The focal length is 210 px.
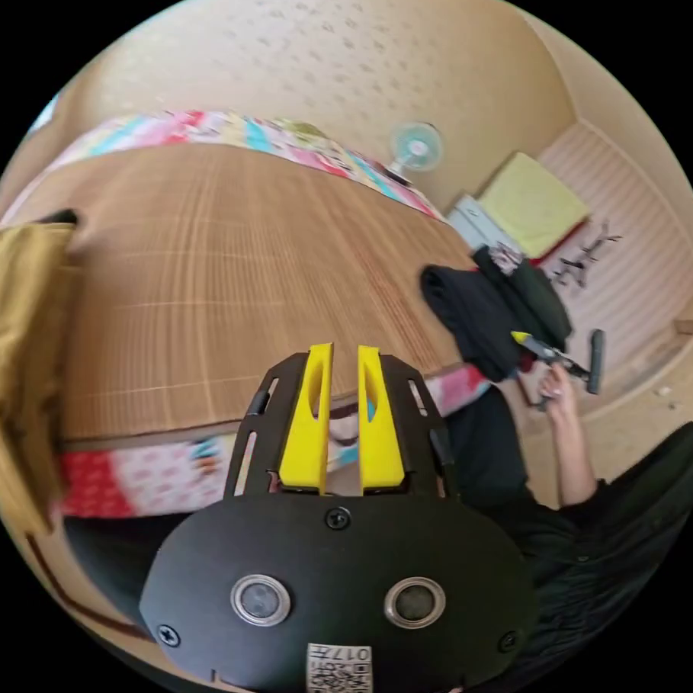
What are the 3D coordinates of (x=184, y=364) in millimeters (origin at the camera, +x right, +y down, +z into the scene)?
(-182, 19, 201)

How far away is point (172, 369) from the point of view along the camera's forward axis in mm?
192

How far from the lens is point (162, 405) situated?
16.9cm

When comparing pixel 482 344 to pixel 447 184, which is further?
pixel 447 184

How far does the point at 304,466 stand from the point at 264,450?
0.016 m

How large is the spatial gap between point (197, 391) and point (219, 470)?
0.289 ft

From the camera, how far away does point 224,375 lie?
0.221m

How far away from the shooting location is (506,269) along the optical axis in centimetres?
51.4

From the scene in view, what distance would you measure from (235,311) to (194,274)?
91mm

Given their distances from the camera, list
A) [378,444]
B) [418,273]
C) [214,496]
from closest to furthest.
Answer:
1. [378,444]
2. [214,496]
3. [418,273]

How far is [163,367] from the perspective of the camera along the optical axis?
0.187 metres

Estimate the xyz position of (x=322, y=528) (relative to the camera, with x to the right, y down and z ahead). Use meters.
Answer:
(-0.006, 0.046, 0.042)

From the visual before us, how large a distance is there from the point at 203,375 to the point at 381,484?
22.6 centimetres

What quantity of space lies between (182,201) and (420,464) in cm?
54.0

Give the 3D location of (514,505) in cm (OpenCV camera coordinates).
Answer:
(36.2, 34.0, 29.6)

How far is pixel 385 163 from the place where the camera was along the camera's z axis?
1.420m

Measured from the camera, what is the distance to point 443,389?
411mm

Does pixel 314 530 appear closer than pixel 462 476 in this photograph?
Yes

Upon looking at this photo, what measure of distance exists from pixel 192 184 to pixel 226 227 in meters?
0.200

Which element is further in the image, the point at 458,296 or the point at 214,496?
the point at 458,296

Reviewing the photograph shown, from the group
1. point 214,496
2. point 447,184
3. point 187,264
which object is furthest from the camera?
point 447,184

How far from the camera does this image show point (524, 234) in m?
1.606

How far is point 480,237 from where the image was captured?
1.859 metres
